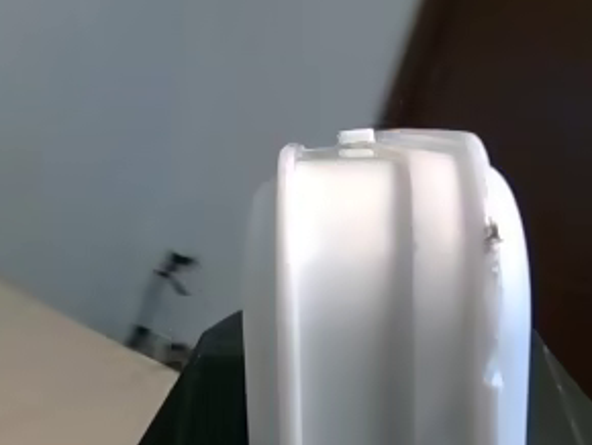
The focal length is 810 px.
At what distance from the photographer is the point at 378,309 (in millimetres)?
72

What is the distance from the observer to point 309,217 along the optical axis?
74 millimetres

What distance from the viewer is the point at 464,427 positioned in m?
0.070

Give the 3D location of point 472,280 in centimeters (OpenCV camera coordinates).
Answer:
(1.6, 0.5, 7.2)

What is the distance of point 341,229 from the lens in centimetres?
7.4

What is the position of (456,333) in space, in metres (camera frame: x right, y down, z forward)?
(0.014, 0.010, 0.071)

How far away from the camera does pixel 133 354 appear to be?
99.5 cm

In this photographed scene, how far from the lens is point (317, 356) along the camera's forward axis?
0.072 meters

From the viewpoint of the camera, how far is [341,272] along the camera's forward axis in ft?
0.239

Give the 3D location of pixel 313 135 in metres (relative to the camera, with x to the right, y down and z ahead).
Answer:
(0.053, -0.253, 2.435)

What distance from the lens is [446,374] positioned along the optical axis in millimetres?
71

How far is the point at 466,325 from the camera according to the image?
71mm
